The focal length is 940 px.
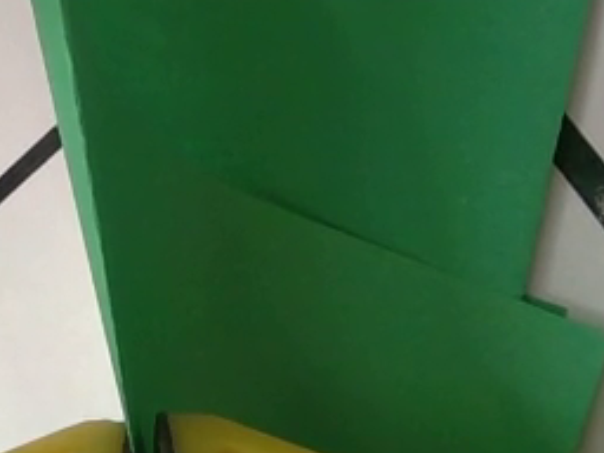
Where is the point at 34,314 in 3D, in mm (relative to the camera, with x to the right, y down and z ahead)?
(-40, 13, 138)

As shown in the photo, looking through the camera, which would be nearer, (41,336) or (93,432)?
(93,432)

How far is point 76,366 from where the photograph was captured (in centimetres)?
13.3

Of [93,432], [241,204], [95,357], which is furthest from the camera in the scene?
[95,357]

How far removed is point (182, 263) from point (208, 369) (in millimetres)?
12

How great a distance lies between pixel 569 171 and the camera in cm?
10.4

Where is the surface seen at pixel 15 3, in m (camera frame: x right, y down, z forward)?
(-0.048, -0.037, 0.148)

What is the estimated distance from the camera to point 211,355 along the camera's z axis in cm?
10.5

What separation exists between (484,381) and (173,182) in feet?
0.131

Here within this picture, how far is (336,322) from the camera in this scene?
0.107 meters

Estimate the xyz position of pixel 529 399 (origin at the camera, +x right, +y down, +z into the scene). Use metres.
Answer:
(0.022, 0.017, 0.101)

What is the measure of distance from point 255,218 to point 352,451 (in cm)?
2.8

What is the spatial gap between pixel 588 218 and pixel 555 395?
18mm

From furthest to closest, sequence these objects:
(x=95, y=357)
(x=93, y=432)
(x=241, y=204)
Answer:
(x=95, y=357) > (x=241, y=204) > (x=93, y=432)

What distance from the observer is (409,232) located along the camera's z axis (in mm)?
108

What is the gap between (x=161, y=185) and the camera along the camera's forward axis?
0.109m

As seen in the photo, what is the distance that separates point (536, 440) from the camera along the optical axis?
0.101 meters

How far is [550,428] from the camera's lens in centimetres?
10.0

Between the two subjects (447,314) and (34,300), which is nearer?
(447,314)

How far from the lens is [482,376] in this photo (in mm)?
103

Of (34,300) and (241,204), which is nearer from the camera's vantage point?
(241,204)

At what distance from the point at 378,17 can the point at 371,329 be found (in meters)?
0.036
